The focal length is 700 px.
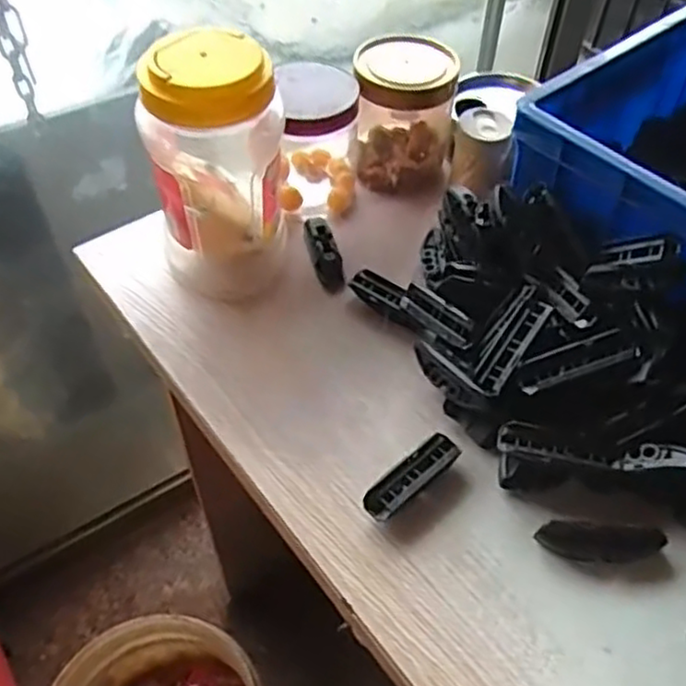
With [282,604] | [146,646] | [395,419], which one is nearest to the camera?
[395,419]

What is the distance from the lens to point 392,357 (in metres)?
0.504

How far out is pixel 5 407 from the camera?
1.205 metres

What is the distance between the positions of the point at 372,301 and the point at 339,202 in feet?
0.389

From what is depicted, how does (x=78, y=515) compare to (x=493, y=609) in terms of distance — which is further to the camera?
(x=78, y=515)

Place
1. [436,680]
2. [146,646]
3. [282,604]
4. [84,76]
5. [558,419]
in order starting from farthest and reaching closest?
1. [84,76]
2. [282,604]
3. [146,646]
4. [558,419]
5. [436,680]

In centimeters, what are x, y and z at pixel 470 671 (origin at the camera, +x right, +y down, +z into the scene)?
(6.8, 17.5, 37.2)

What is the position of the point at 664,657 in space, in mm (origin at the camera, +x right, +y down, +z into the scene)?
(174, 171, 379)

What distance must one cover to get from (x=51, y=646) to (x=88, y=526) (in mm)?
185

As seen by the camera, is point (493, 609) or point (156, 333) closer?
point (493, 609)

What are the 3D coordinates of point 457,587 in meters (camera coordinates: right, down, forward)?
(0.066, 0.140, 0.400)

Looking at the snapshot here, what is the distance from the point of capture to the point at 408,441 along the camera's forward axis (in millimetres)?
459

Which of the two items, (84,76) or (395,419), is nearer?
(395,419)

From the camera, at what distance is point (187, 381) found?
487 mm

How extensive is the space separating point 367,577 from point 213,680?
63.9 centimetres

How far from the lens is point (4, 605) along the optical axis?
3.555 feet

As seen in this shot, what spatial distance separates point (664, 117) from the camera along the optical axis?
0.627 meters

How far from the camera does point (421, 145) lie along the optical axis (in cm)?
61.3

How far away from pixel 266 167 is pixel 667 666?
15.30 inches

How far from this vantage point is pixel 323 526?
0.426 metres

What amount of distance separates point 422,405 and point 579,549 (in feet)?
0.434

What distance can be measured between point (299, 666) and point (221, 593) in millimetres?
180

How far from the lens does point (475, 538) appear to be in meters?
0.418
